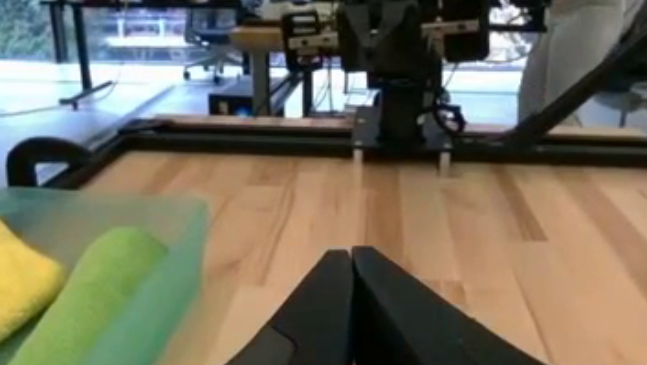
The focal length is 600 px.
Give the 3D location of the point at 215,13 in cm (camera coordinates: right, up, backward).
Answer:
(-67.3, 104.6, -362.4)

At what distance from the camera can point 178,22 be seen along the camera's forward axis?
381.2 centimetres

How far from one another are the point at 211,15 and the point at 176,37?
333 mm

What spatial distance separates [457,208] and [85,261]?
354 mm

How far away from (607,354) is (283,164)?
418 millimetres

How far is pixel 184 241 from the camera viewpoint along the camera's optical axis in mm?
373

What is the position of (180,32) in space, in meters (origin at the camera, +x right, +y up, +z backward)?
(-0.942, 0.988, -3.831)

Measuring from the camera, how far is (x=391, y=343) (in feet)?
0.250

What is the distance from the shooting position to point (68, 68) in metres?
3.974

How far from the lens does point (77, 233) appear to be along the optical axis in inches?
18.36

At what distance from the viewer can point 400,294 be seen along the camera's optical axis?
8.5 cm

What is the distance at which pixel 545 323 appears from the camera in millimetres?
411

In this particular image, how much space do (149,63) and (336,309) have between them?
13.354ft

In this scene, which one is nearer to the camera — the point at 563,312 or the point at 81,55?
the point at 563,312

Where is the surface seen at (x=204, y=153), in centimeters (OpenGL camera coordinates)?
(-15.1, 3.7, -74.2)

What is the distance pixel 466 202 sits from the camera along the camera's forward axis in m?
0.608

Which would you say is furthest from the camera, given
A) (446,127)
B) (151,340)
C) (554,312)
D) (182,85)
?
(182,85)

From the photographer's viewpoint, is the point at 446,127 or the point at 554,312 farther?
the point at 446,127

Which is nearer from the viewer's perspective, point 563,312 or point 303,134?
point 563,312

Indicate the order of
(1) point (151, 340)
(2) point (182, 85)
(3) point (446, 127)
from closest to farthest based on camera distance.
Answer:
(1) point (151, 340)
(3) point (446, 127)
(2) point (182, 85)

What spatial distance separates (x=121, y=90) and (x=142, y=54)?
0.968 feet

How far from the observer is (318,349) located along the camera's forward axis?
6.7 cm

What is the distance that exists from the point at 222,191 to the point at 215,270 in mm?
168
